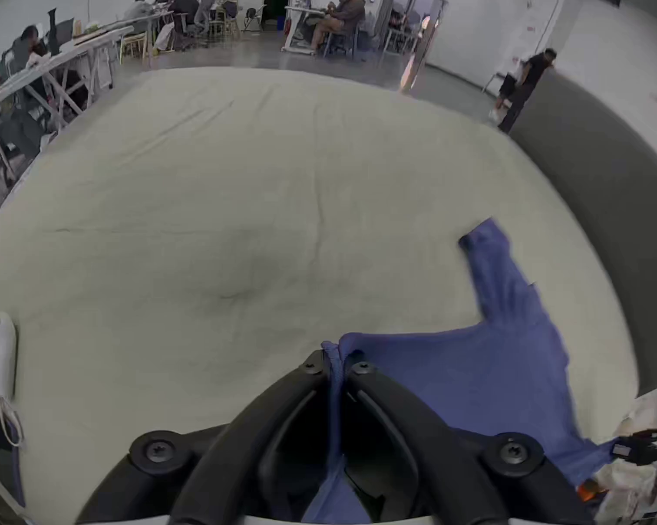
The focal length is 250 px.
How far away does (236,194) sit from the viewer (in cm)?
38.1

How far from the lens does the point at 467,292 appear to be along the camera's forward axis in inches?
14.64

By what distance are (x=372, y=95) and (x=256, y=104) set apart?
1.603 ft

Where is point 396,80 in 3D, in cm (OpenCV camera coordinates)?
(101.8, -272.7, 295.1)

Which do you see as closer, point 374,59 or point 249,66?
point 249,66

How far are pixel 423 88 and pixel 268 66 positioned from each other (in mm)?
2451

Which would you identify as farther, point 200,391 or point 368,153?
point 368,153

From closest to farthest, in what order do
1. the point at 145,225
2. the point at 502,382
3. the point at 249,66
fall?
the point at 502,382 → the point at 145,225 → the point at 249,66

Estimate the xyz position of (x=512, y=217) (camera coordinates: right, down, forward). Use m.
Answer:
(0.495, -0.113, 0.537)

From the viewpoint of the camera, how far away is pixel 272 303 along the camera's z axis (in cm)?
30.1

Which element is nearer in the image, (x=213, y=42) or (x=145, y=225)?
(x=145, y=225)

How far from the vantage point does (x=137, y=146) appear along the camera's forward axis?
1.315 ft

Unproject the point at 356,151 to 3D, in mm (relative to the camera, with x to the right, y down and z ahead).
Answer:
(63, -251, 520)

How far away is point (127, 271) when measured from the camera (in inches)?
10.65

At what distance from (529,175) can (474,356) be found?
3.296ft

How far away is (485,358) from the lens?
0.721ft

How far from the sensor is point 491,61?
4.582 meters

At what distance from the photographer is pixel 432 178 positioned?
0.531 metres

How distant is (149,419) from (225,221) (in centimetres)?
28.8

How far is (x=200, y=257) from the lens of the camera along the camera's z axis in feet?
1.014

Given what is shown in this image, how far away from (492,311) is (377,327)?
20.9 cm

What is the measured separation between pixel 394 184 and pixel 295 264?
11.18 inches

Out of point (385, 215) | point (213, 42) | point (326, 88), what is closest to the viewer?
point (385, 215)
